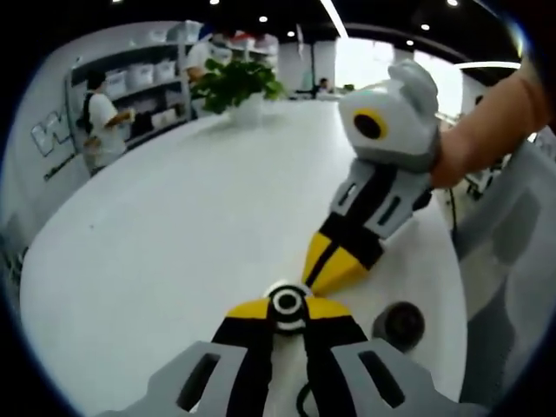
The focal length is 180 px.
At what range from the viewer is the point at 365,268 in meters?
0.118

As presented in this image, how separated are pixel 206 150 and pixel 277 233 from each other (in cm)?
37.1

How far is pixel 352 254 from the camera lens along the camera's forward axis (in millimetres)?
119

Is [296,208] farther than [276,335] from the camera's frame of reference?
Yes

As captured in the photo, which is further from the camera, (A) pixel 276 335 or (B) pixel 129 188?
(B) pixel 129 188

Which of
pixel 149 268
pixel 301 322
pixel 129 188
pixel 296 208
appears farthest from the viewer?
pixel 129 188

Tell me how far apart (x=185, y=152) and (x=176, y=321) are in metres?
0.483

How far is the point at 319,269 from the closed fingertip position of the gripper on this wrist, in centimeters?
3.6

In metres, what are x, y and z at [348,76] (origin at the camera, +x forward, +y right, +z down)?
(3.477, 1.611, -3.406)

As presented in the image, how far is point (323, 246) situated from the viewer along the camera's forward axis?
0.140 meters

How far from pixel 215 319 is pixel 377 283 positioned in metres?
0.144

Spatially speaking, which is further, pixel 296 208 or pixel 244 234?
pixel 296 208

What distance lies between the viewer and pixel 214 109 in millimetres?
589

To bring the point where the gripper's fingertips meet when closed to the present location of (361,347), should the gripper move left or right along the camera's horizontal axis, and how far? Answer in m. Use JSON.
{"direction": "right", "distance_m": 0.027}

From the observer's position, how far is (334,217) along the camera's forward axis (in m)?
0.148

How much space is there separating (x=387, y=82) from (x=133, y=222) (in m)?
0.364

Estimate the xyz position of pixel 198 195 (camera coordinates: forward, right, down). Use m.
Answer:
(0.272, -0.136, -0.028)

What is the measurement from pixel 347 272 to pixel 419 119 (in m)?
0.115

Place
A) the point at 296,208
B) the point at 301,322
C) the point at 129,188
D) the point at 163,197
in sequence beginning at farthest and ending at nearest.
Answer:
the point at 129,188 > the point at 163,197 > the point at 296,208 > the point at 301,322

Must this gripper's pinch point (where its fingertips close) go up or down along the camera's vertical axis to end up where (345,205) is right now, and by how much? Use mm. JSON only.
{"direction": "up", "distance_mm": 65}

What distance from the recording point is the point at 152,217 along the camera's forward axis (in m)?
0.235

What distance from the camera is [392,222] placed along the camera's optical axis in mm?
109

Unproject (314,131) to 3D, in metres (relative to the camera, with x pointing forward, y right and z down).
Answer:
(0.521, 0.094, -0.250)

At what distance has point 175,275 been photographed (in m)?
0.159

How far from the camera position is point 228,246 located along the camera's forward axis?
0.190 m

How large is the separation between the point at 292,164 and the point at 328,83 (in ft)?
14.228

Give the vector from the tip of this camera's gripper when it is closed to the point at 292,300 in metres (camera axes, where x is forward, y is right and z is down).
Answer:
(0.005, 0.002, 0.002)
